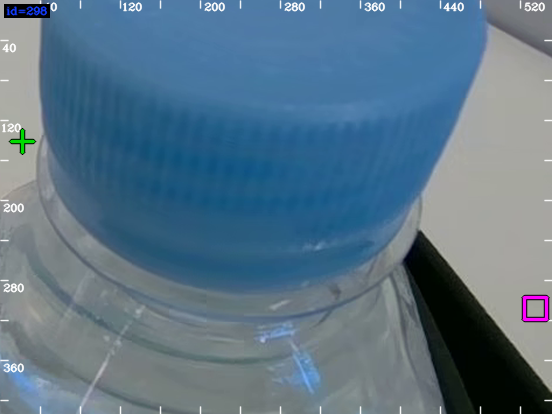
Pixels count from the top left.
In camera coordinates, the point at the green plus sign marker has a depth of 327 mm.
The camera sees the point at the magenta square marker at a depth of 319 mm.
